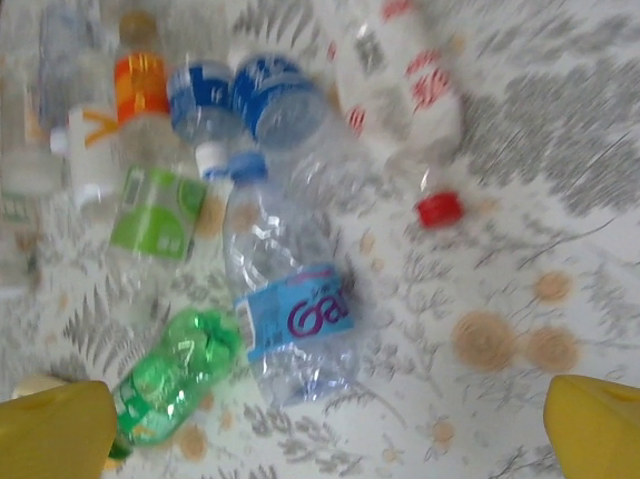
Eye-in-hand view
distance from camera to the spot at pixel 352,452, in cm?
Looks like 31.1 centimeters.

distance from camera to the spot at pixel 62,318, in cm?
Looks like 47.6 centimeters.

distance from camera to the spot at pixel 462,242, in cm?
Looks like 30.1 centimeters.

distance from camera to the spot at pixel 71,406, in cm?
Looks like 8.0 centimeters.

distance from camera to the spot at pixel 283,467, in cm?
Looks like 33.3 centimeters.

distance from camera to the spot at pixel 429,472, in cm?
Looks like 28.7 centimeters.

